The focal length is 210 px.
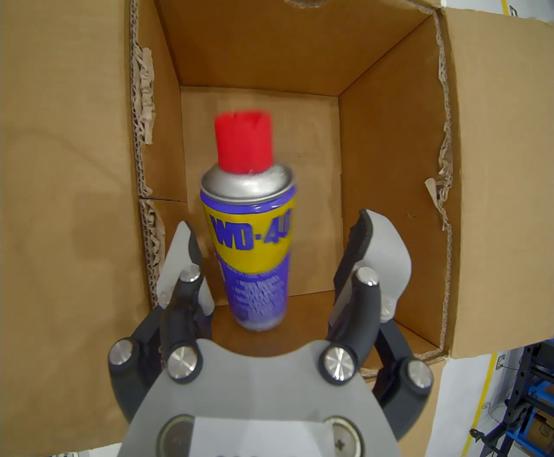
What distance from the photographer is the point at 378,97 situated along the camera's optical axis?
21.9 cm

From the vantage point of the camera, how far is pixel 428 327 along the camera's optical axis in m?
0.18

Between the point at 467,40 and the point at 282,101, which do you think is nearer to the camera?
the point at 467,40

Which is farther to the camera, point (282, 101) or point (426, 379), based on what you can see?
point (282, 101)

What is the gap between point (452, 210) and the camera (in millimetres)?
161

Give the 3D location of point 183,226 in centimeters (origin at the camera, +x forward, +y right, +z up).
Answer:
(11.1, -4.5, -0.2)

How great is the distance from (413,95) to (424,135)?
0.04m

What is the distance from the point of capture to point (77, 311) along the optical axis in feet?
0.33

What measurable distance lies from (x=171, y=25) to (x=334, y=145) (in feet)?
0.73

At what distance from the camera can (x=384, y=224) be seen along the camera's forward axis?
96 millimetres

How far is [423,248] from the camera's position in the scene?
0.19 meters

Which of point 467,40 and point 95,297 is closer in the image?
point 95,297

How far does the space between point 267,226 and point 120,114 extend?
0.09m

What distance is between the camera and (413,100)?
0.587ft

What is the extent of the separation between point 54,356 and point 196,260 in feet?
0.30

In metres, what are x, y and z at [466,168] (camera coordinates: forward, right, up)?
(0.153, 0.160, 0.043)

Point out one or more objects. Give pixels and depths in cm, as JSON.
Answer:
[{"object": "upright spray can", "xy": [250, 259], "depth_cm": 12.9}]

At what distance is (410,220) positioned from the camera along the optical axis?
19.6 centimetres
